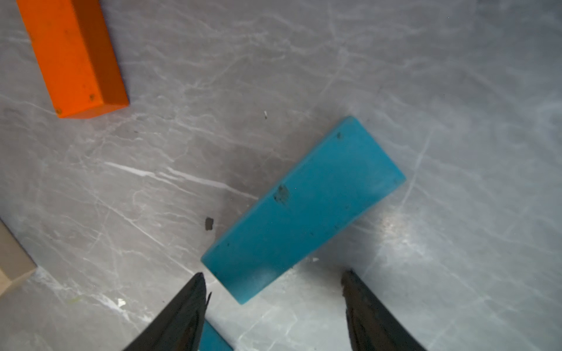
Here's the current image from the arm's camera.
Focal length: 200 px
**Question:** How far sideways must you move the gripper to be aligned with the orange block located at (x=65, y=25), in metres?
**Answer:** left by 0.090 m

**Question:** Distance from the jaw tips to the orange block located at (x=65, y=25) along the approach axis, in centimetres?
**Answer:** 3.7 cm

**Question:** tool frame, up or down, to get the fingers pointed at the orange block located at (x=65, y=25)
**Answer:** up

